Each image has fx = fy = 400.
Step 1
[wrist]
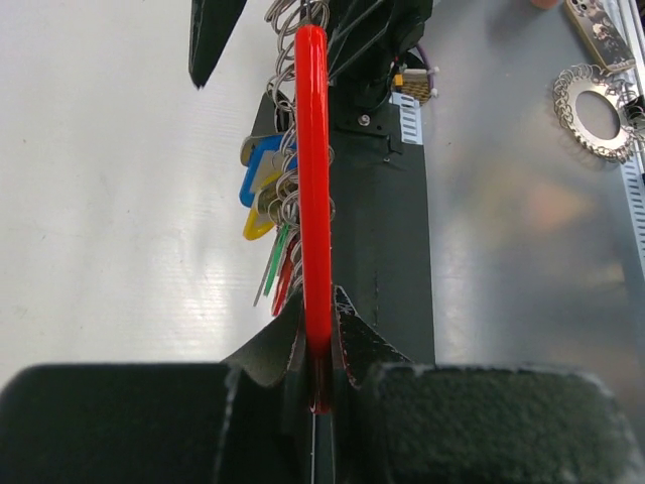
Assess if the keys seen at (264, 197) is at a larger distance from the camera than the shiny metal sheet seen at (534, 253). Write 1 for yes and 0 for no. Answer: 0
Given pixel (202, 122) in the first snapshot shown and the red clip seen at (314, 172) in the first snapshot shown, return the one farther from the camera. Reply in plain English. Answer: Pixel (202, 122) in the first snapshot shown is the farther one.
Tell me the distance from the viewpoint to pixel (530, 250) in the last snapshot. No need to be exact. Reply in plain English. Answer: 50 cm or so.
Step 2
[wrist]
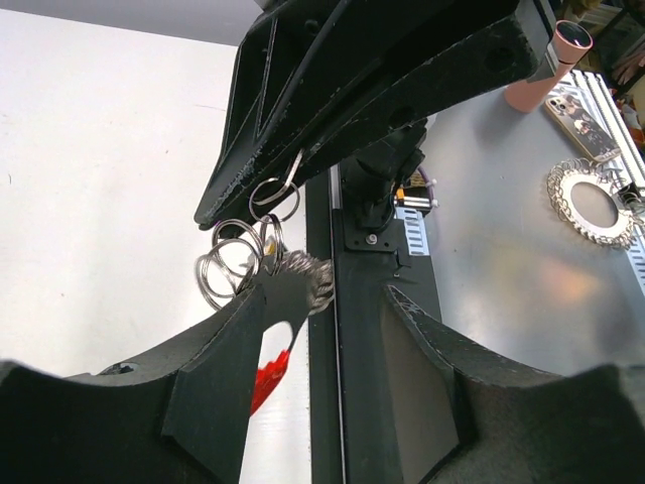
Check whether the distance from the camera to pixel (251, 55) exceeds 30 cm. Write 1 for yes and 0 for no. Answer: 0
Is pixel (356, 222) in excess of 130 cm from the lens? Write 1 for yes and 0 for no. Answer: 0
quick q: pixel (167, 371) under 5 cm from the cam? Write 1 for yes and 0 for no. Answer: 0
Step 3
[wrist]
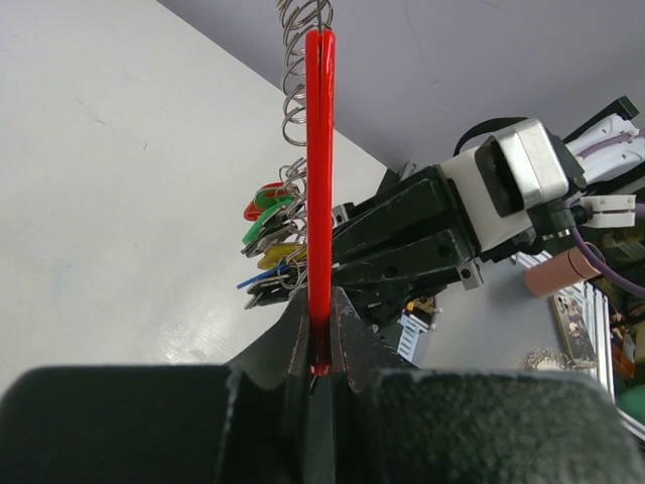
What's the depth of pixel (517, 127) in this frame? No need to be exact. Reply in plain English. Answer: 20 cm or so.
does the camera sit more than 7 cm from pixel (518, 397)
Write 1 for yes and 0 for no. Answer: 0
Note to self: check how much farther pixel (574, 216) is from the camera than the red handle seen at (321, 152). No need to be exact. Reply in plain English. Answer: About 11 cm.
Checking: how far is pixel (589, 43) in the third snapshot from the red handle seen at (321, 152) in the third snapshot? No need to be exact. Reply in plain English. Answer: About 67 cm apart.
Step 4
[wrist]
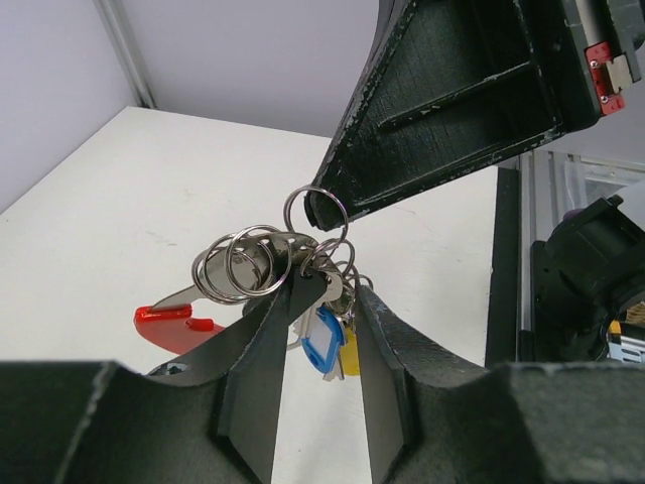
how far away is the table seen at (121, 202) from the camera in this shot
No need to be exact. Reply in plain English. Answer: About 58 cm from the camera.
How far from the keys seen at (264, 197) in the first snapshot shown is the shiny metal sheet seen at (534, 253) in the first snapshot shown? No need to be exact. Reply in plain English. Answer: Somewhere around 44 cm.
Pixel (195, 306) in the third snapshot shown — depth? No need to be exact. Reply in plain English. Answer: 50 cm.
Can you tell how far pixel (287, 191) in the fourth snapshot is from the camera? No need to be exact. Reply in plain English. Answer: It's roughly 59 cm from the lens.
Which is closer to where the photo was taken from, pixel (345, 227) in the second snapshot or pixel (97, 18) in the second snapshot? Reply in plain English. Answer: It looks like pixel (345, 227) in the second snapshot is nearer.
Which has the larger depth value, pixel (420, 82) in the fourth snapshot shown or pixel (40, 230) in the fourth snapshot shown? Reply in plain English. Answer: That would be pixel (40, 230) in the fourth snapshot shown.
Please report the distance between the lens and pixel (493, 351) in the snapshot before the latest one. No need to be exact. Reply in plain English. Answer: Pixel (493, 351) in the snapshot before the latest one sits about 69 cm away.
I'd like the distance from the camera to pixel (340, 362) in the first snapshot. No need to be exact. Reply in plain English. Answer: 8 cm.
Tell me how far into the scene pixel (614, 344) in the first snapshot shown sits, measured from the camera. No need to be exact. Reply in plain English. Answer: It's about 50 cm away.
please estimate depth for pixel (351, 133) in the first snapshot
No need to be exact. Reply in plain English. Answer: 47 cm, roughly.
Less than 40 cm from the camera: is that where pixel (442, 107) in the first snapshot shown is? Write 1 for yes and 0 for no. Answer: 0
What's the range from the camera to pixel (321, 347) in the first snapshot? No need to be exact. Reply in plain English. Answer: 10 cm.
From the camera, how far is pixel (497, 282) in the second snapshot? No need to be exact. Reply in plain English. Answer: I'd estimate 53 cm.
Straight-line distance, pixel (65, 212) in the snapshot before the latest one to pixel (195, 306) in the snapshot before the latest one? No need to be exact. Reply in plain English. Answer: That's roughly 19 cm.
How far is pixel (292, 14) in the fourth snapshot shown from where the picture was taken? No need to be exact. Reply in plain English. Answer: 59 cm.
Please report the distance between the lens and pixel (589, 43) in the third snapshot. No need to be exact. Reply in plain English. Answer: Looks like 57 cm.
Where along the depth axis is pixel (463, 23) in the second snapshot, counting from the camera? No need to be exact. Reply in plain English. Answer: About 11 cm.
